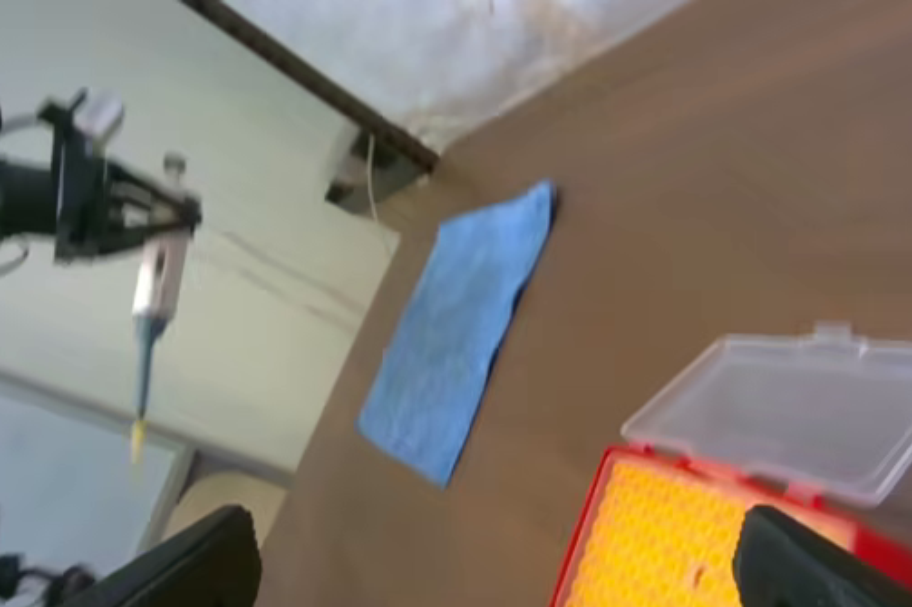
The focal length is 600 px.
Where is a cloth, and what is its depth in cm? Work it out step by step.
Pixel: (419, 408)
Edge pixels: (399, 459), (506, 203)
Size in pixels = √((506 - 399)² + (459 - 203)²) = 277 px
Physical size ≈ 30.4 cm
Distance = focal length · physical size / size in pixels = 600 · 30.4 / 277 = 65.8 cm
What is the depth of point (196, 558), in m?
0.08
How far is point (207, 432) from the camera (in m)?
1.62
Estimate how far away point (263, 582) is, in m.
0.86
